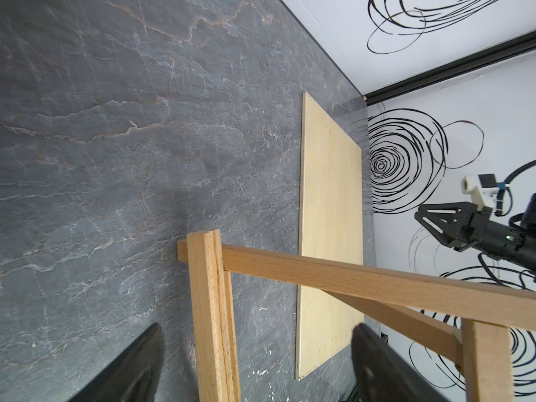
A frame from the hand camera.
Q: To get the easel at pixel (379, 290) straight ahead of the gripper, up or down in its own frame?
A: It's down.
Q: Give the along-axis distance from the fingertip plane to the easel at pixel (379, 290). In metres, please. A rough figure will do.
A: 0.05 metres more.
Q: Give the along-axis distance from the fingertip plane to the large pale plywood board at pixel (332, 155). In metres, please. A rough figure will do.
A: 0.41 metres more.
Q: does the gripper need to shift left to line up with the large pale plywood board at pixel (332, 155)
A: no
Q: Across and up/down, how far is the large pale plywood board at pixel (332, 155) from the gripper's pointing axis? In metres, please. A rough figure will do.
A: It's 0.16 metres right and 0.04 metres down.
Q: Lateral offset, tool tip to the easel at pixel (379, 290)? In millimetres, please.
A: It comes to 83 millimetres right.
